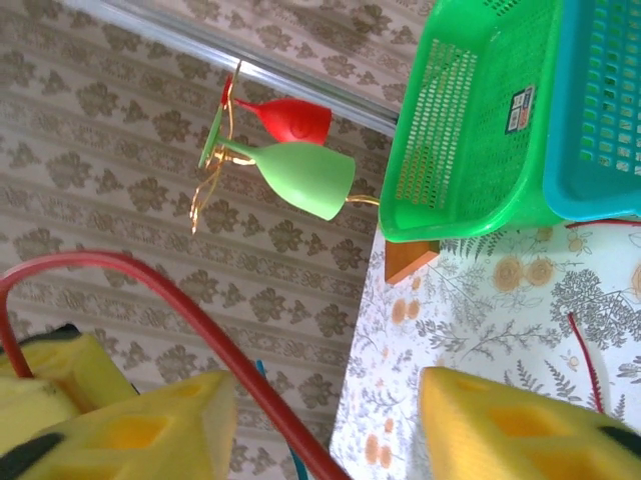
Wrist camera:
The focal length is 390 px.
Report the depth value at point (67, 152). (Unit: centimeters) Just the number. 68.2
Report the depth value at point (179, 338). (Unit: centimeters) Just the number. 70.5
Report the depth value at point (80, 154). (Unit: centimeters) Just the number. 68.9
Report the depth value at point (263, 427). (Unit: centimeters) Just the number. 73.0
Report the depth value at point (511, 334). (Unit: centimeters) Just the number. 39.0
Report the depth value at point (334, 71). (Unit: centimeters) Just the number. 79.1
